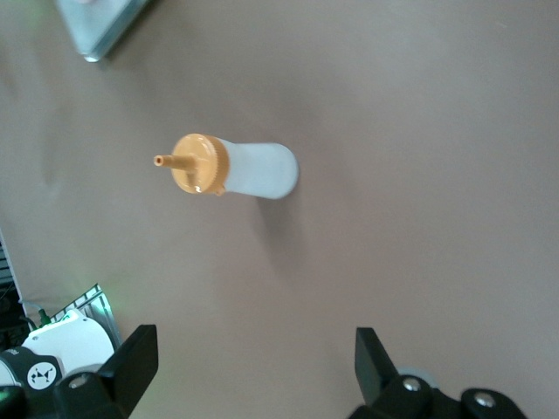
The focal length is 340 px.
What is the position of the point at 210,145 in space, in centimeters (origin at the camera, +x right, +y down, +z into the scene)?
(-6.2, -5.6, 29.0)

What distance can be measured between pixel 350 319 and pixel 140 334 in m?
0.306

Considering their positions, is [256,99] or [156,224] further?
[156,224]

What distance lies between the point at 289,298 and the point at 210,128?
10.20 inches

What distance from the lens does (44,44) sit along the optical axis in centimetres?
66.1

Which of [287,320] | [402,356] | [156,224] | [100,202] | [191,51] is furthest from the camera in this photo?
[100,202]

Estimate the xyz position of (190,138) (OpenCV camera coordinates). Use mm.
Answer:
(-80, -64, 297)

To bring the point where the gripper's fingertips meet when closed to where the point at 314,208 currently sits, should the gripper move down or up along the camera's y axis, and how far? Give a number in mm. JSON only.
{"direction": "up", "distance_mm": 63}

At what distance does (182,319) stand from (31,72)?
59.9 centimetres

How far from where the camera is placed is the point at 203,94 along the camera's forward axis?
0.485m

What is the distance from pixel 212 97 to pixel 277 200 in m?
0.179

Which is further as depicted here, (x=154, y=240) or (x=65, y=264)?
(x=65, y=264)

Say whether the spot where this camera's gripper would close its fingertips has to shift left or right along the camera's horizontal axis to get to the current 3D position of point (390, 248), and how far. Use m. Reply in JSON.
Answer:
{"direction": "right", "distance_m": 0.132}

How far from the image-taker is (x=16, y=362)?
50.1cm

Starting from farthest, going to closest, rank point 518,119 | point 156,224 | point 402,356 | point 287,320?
point 156,224 → point 287,320 → point 402,356 → point 518,119

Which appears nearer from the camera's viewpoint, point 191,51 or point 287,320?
point 287,320

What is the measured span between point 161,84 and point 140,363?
1.600 feet

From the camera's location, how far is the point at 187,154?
296mm

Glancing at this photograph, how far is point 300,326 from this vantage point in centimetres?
42.8

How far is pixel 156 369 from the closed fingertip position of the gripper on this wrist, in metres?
0.048

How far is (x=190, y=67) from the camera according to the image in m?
0.495

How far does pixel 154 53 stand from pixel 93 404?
0.551 m

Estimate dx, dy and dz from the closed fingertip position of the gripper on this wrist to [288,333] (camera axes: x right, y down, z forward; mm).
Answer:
(20, 98, 272)

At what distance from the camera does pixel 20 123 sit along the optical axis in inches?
27.94

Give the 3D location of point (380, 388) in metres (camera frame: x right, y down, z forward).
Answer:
(0.033, 0.060, 0.113)

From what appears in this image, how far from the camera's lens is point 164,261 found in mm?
533

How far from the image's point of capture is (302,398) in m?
0.430
